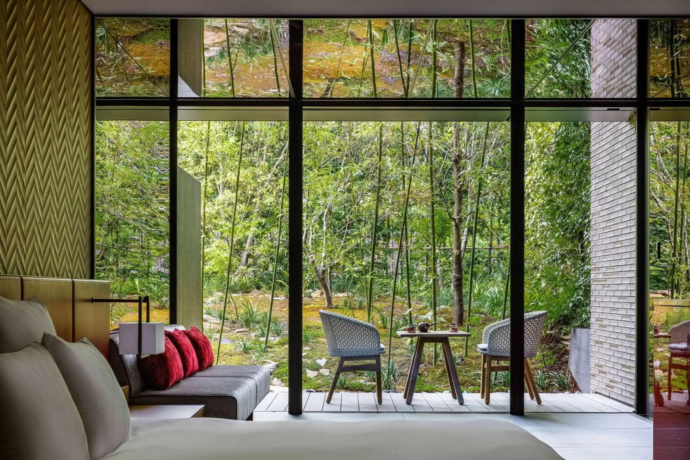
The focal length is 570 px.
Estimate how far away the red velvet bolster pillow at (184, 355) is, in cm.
422.7
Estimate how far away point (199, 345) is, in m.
4.641
